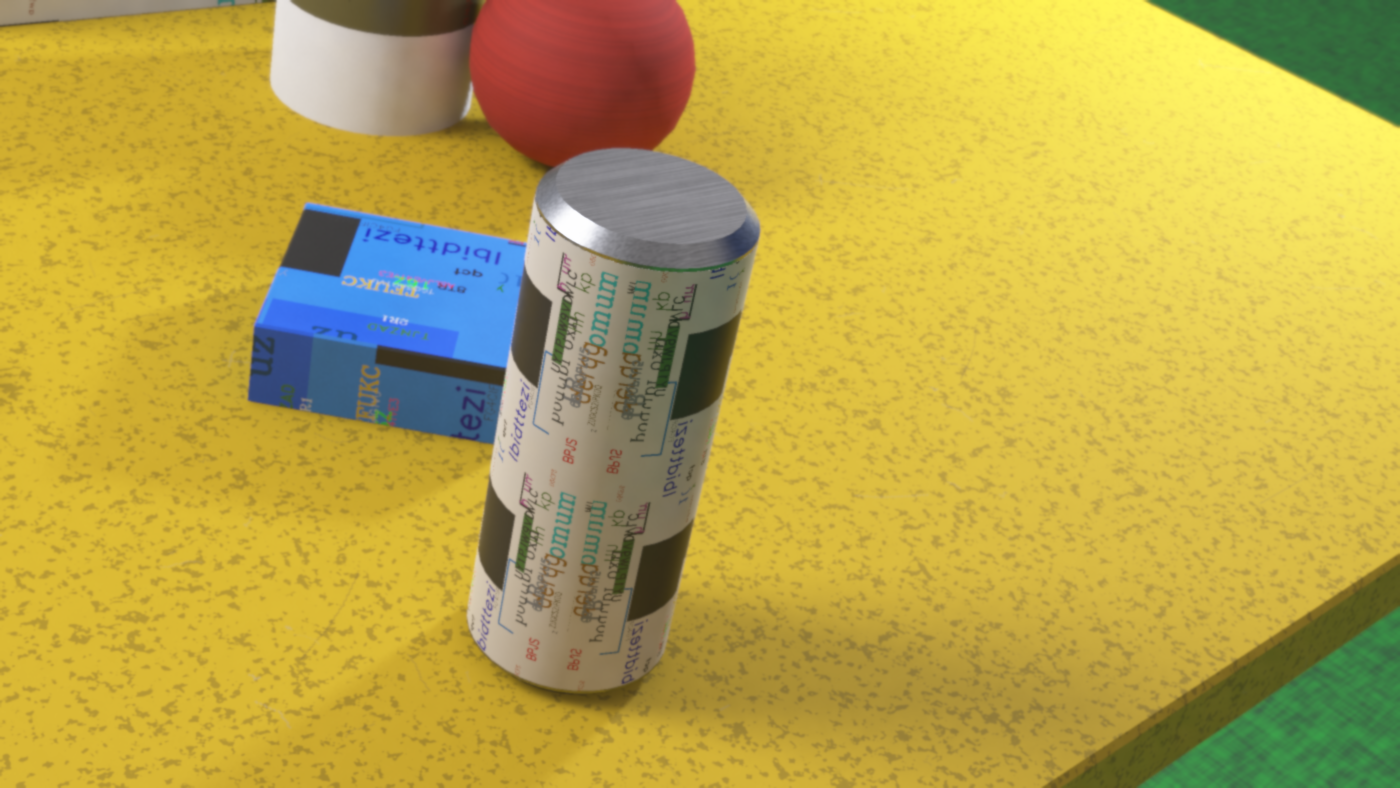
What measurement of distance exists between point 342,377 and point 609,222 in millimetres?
169

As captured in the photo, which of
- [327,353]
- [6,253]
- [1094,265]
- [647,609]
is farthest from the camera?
[1094,265]

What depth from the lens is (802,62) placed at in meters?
0.913

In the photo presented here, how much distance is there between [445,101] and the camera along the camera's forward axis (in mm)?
791

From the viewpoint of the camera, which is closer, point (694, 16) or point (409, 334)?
point (409, 334)

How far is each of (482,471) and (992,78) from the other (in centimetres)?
40.4

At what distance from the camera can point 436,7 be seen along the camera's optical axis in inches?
30.07

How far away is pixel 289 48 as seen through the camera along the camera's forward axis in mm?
779

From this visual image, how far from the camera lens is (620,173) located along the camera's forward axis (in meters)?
0.499

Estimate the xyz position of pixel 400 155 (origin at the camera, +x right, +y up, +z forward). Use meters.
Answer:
(-0.109, 0.087, 0.774)

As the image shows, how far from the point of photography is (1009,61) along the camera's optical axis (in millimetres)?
957

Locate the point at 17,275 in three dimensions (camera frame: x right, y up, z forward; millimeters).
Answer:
(-212, 37, 661)

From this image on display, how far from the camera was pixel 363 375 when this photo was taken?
62.1 centimetres

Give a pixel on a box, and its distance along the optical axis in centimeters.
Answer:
(389, 324), 62.6 centimeters

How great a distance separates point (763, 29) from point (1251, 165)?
0.716ft

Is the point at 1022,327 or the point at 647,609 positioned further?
the point at 1022,327

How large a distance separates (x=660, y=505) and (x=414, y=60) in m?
0.311

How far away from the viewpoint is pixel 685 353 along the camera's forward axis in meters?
0.490
